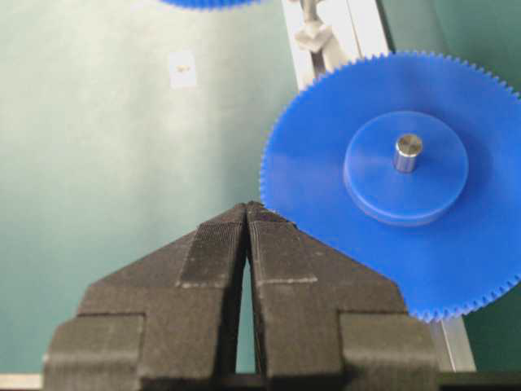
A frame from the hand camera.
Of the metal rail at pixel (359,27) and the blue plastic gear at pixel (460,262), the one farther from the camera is the metal rail.
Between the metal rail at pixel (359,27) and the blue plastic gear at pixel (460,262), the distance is 188mm.
